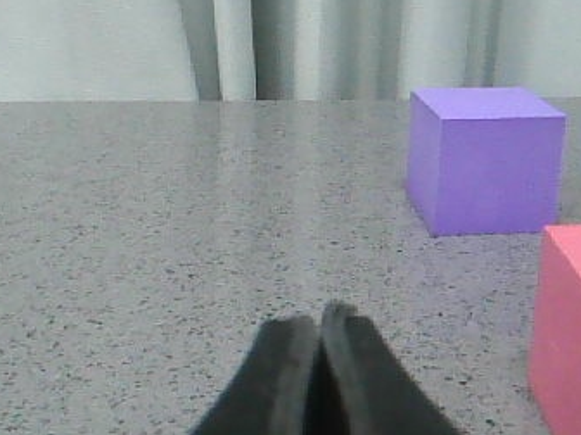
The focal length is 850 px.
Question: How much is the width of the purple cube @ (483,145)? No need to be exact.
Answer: 8cm

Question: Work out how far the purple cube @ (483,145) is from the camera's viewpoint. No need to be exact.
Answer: 40cm

